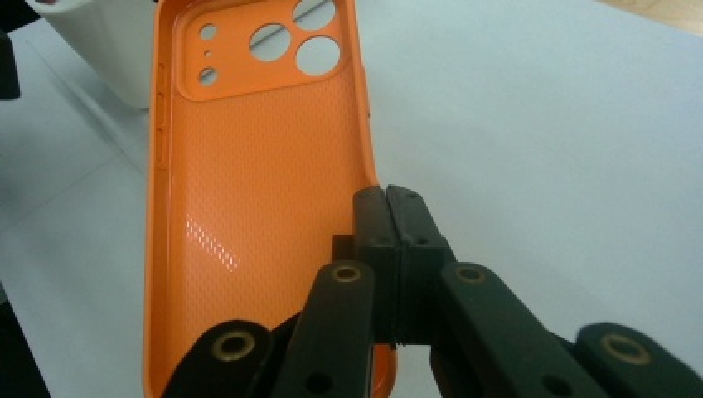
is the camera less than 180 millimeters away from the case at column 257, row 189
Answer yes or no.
Yes.
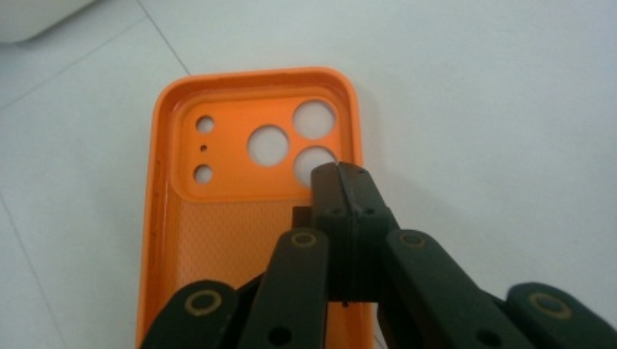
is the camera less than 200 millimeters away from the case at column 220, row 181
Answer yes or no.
Yes.
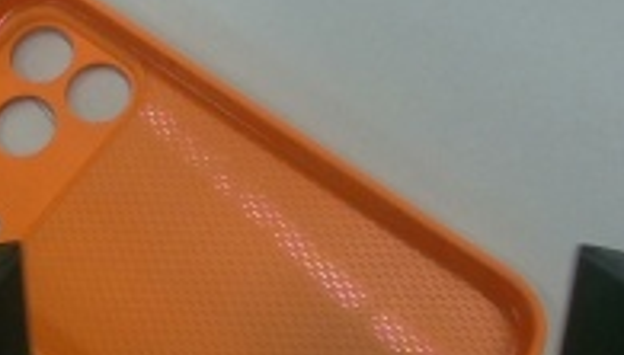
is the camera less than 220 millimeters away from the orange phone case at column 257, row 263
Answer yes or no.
Yes.
